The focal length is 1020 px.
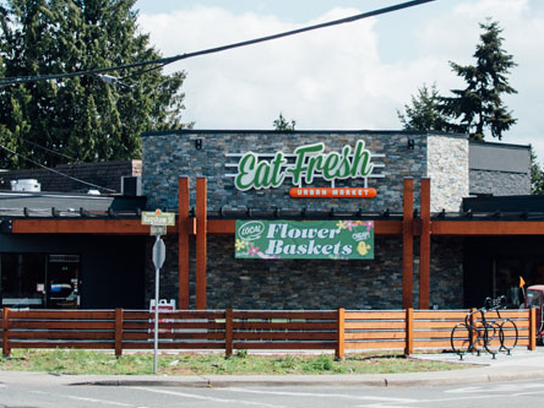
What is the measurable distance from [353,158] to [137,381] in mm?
13097

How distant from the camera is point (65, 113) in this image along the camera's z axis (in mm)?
60550

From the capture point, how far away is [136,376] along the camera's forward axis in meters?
21.3

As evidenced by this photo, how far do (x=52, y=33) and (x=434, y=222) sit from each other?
37021 millimetres

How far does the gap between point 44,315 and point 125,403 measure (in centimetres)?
772

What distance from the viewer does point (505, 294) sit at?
3165 centimetres

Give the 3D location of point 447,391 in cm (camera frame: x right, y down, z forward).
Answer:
(329, 351, 1908)

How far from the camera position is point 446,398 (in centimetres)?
1770

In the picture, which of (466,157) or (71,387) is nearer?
(71,387)

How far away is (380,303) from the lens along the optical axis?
30.9m

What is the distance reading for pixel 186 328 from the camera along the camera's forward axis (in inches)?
951

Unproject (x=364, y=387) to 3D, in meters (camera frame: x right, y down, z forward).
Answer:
(1.82, 3.61, 20.08)

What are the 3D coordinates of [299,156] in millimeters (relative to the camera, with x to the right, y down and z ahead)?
(854, -1476, 31566)

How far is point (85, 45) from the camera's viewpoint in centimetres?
5970

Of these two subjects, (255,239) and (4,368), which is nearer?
(4,368)

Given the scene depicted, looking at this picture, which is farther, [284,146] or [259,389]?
[284,146]

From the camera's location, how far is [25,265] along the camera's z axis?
101 ft

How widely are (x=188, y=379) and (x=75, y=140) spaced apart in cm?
3908

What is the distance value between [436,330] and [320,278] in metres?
6.77

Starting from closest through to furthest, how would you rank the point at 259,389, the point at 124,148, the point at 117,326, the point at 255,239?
the point at 259,389 < the point at 117,326 < the point at 255,239 < the point at 124,148

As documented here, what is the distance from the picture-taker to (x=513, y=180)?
3833 cm

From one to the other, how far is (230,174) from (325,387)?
12669 mm

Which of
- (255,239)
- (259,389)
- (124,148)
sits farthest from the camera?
(124,148)
